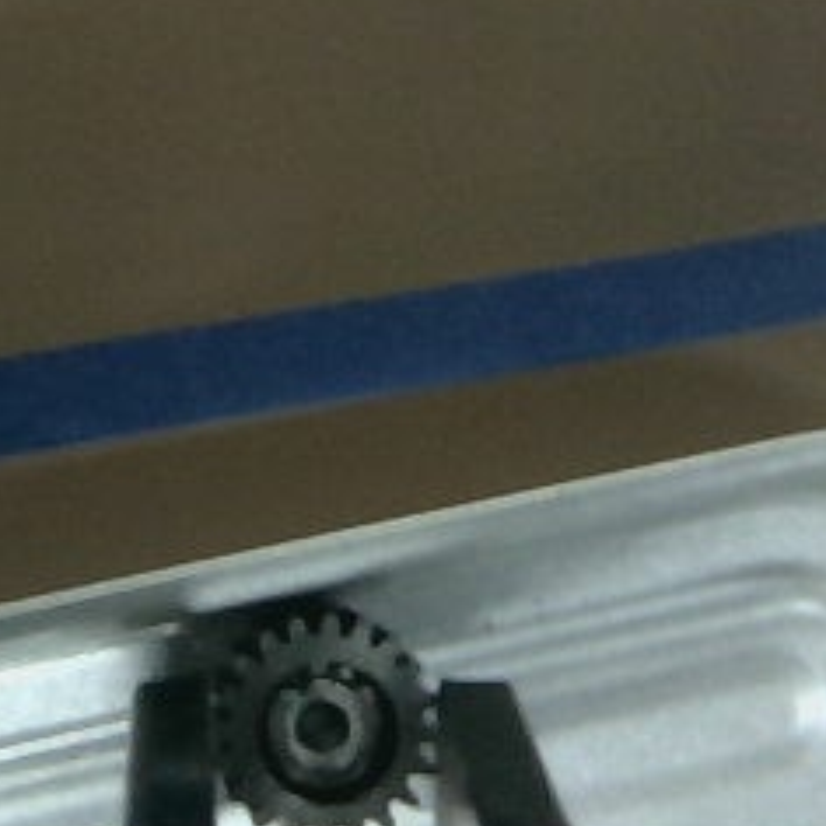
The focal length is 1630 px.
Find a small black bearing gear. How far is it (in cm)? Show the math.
Position in the image: (323, 701)
Edges: (218, 737), (428, 722)
Size in pixels = √((428 - 218)² + (737 - 722)²) = 211 px
Real size ≈ 2.0 cm
Distance from the camera = focal length · real size / size in pixels = 1630 · 2.0 / 211 = 15.5 cm
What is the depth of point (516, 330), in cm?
16.8
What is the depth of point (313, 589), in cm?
15.6
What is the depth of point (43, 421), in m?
0.16
